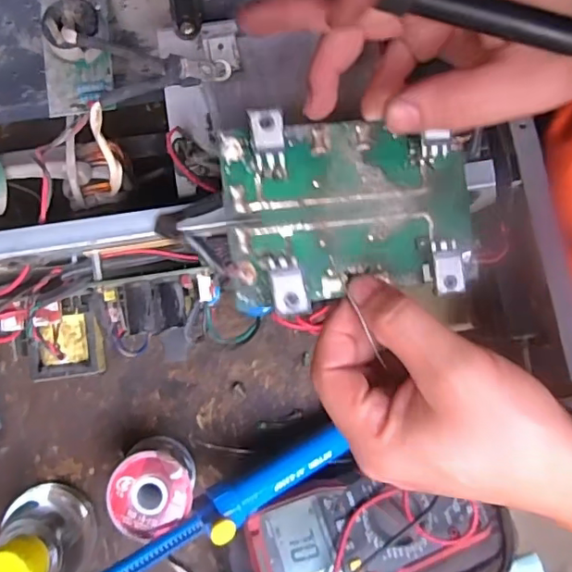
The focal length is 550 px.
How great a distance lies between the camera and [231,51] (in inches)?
14.32

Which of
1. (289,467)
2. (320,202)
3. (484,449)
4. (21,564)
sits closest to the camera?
(484,449)

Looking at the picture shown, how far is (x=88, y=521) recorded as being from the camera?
471mm

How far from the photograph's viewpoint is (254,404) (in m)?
0.500

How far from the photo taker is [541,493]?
23.8 cm

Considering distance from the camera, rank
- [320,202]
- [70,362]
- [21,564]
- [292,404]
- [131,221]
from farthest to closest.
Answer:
[292,404] → [21,564] → [70,362] → [131,221] → [320,202]

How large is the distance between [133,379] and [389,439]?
0.997 feet

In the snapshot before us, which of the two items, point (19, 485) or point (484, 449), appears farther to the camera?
point (19, 485)

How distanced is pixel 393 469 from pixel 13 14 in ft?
1.214

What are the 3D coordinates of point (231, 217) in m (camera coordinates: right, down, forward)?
(-0.026, -0.032, 0.255)

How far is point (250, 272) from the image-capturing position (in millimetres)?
254

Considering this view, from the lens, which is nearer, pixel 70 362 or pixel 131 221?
pixel 131 221

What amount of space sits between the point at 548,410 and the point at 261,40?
0.918ft

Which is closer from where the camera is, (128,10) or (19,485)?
(128,10)

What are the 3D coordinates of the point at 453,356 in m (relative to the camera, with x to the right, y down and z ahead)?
(0.067, 0.028, 0.239)

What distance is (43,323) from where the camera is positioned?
32.1 cm

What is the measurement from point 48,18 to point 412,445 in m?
0.311

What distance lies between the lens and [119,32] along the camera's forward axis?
40.0cm

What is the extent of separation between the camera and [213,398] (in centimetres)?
49.6

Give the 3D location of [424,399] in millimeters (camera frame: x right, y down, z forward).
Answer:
(56, 46, 243)

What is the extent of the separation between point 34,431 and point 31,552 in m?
0.112

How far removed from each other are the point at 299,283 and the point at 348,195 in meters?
0.053

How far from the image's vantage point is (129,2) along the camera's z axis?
1.202 feet
